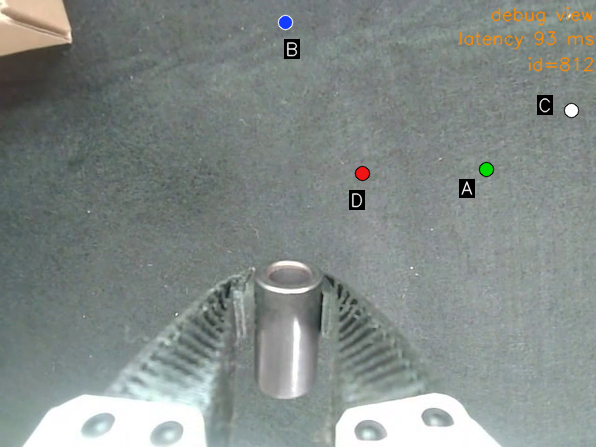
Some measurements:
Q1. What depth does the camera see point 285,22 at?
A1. Around 17.4 centimetres.

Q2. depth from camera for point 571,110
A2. Roughly 18.0 centimetres from the viewpoint.

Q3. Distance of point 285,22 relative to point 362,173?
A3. The distance is about 7.1 centimetres.

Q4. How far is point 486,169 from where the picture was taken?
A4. Close to 18.6 centimetres.

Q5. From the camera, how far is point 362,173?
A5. Close to 18.7 centimetres.

